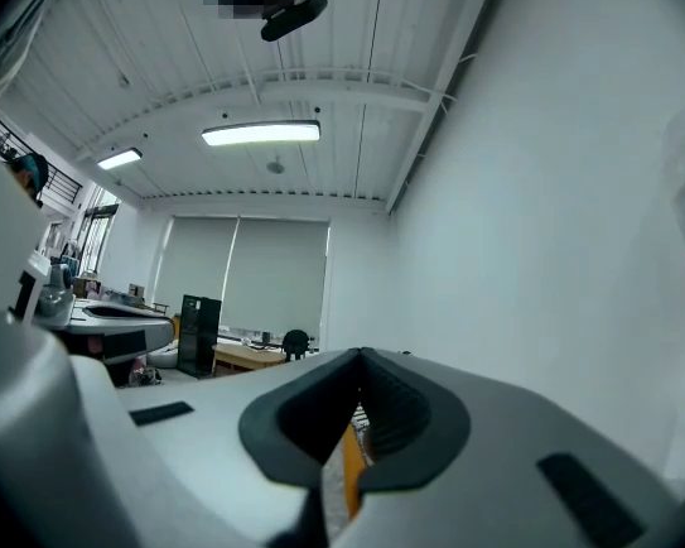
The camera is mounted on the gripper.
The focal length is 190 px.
Is pixel [256, 347] more in the foreground than pixel [279, 287]? Answer in JSON.
=> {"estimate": true}
Could you estimate how far pixel [274, 235] is from the camera (centimetres)? Answer in JSON.
=> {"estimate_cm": 353}
Report the point-to-point distance between pixel [331, 321] and pixel [496, 320]. Report lengths in centimetres. Answer in JSON.
=> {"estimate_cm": 253}
i need the depth for pixel [323, 264]
Report lengths in centimetres. Answer in JSON.
=> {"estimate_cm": 341}
is pixel [328, 260] nearer to camera compared to pixel [496, 320]
Answer in JSON.
=> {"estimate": false}
